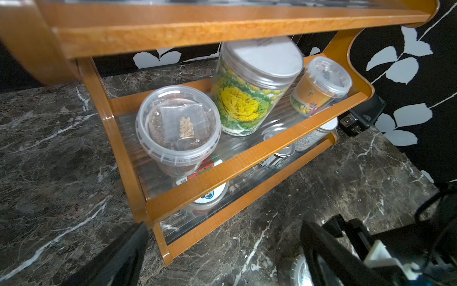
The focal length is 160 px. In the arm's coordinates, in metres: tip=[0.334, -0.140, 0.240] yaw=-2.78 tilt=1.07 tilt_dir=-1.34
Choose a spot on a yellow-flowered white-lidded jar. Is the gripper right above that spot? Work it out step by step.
Yellow-flowered white-lidded jar: at (249, 94)
Where the gripper would land: (195, 244)
Error right in the image ~ 0.025 m
Error up in the image ~ 0.111 m
Image right, in the arm's axes = (cos(yaw), sin(yaw)) = (cos(-2.78), sin(-2.78)) = (-0.935, -0.354)
Image up, in the arm's axes = (-sin(yaw), cos(yaw)) = (0.354, -0.935)
Move = error right * image right + error up * image up = 0.025 * (-0.935, -0.354) + 0.111 * (0.354, -0.935) = (0.016, -0.113) m
Goal = tip + move = (0.334, -0.140) + (0.016, -0.113) = (0.350, -0.253) m
Distance to move = sqrt(0.016**2 + (-0.113)**2) = 0.114 m
Lined up (within 0.02 m)? 0.114 >= 0.02, so no
